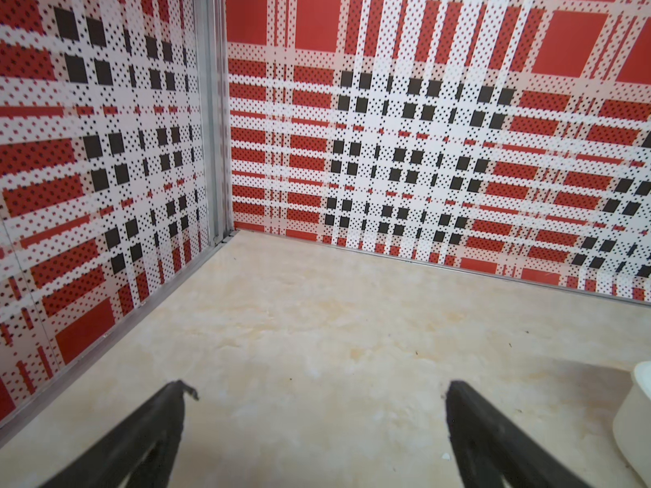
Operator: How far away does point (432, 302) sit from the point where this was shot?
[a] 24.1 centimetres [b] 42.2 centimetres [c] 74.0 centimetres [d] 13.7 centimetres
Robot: [b]
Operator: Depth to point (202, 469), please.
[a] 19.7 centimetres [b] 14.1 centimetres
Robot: [a]
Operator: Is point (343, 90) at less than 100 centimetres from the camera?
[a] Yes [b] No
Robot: [a]
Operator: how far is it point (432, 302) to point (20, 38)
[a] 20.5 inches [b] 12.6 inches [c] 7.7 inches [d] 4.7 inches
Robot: [a]
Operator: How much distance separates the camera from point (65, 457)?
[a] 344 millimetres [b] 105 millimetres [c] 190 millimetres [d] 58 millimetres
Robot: [c]
